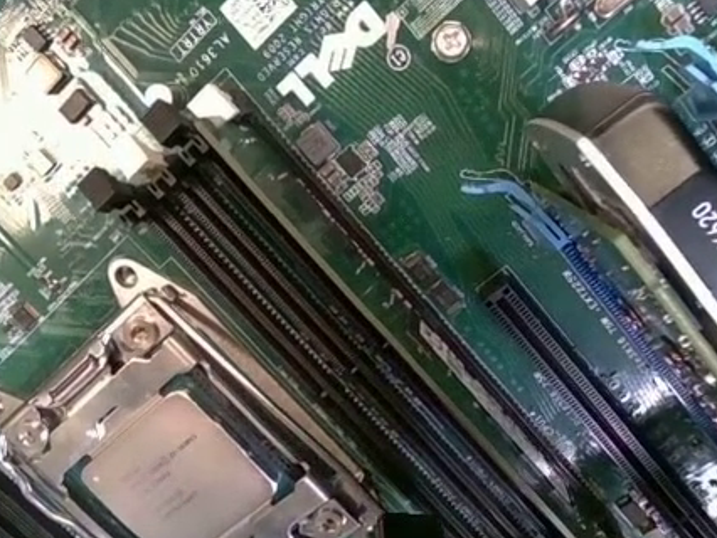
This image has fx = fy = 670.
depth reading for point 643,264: 8.1 centimeters
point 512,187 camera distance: 13.4 centimeters
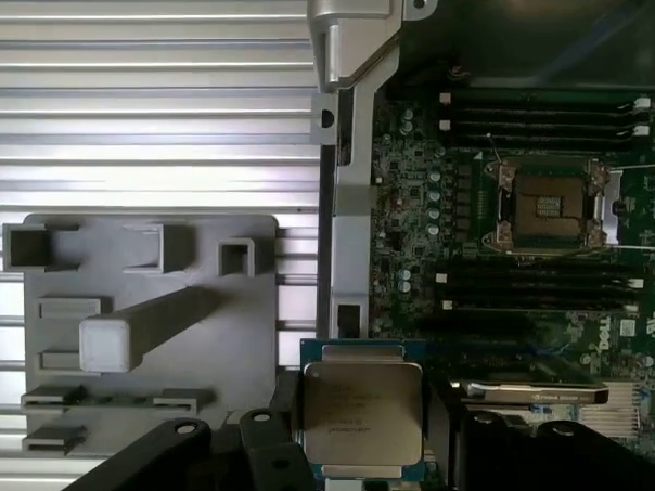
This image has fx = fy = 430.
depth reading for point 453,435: 10.7 centimeters
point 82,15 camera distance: 36.4 centimeters
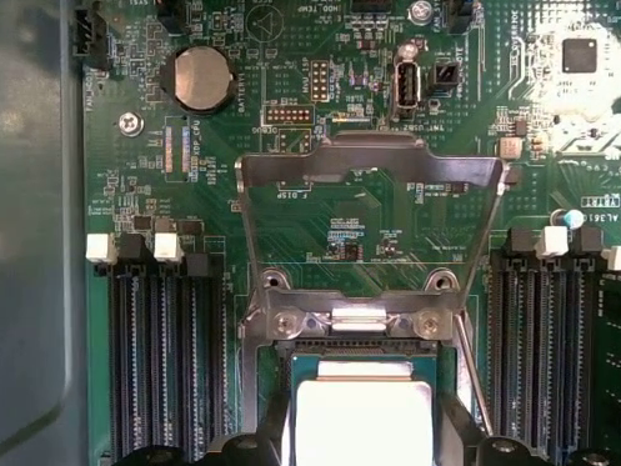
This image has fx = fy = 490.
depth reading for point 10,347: 13.3 centimeters
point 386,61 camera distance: 16.2 centimeters
